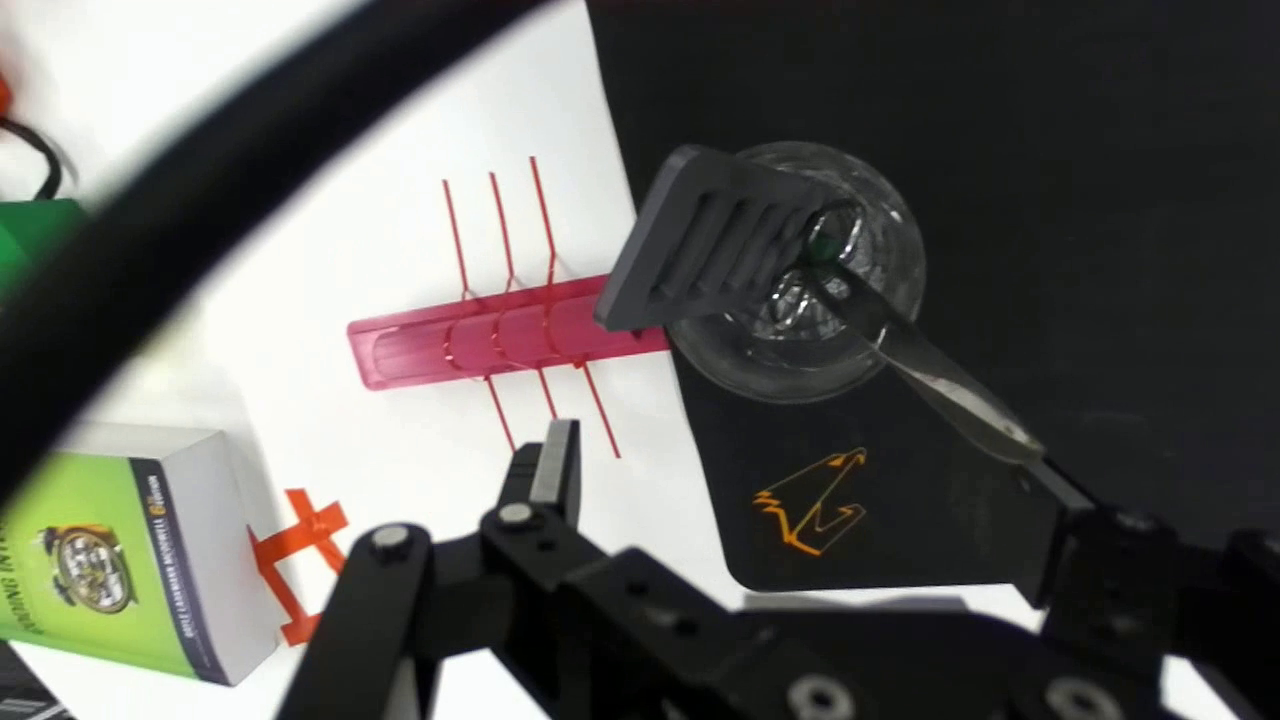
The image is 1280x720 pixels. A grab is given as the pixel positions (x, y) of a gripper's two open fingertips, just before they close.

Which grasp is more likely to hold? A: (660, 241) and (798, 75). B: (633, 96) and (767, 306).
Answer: B

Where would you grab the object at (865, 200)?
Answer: [[689, 367], [925, 230]]

